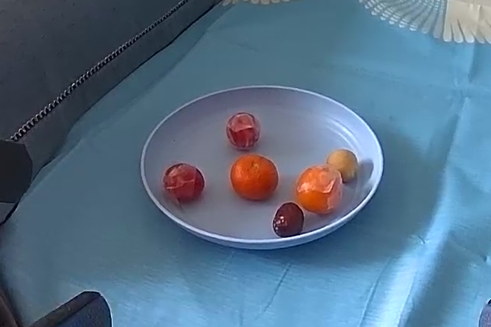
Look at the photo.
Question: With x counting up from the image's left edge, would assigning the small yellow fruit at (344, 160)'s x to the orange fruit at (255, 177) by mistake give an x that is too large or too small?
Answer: too large

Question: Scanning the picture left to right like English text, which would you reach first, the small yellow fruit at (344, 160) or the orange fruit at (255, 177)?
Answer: the orange fruit

